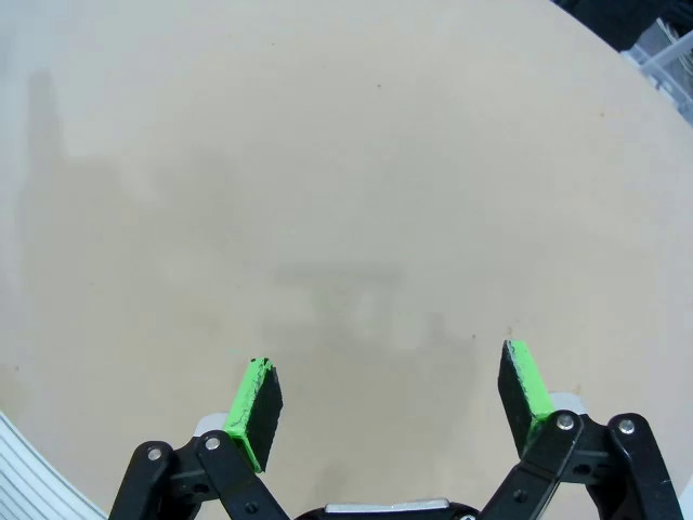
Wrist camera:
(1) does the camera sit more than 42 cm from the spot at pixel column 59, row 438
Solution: Nope.
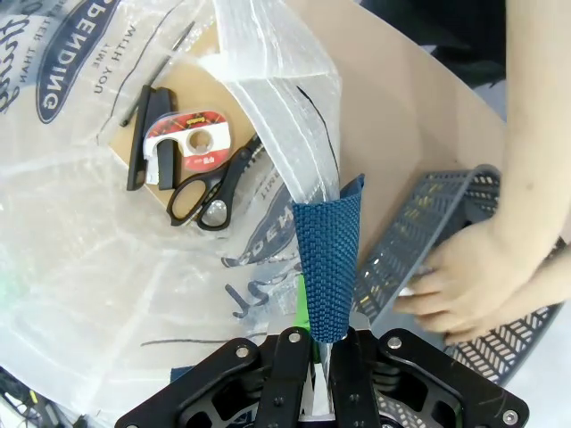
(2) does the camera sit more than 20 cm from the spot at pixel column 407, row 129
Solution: Yep.
